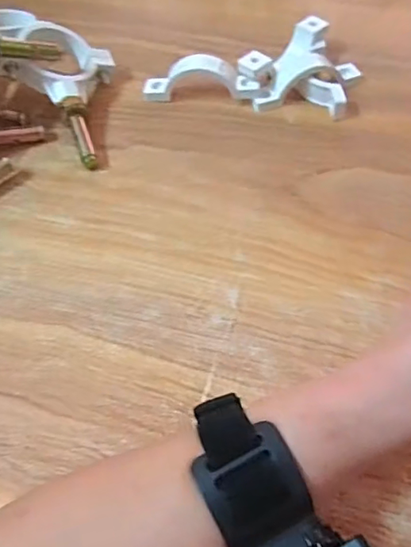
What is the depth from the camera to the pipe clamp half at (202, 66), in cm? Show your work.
Opposite edges: (145, 81), (271, 79)
Actual size across the view: about 9.5 cm
Size in the image = sqrt((271 - 145)^2 + (81 - 79)^2) = 126 px
Focal length: about 550 px
Distance from the camera = focal length * actual size / size in the image = 550 * 9.5 / 126 = 41.5 cm
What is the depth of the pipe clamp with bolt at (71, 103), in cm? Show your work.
Opposite edges: (84, 39), (84, 166)
Actual size across the view: about 9.5 cm
Size in the image = 166 - 39 = 127 px
Distance from the camera = focal length * actual size / size in the image = 550 * 9.5 / 127 = 41.1 cm
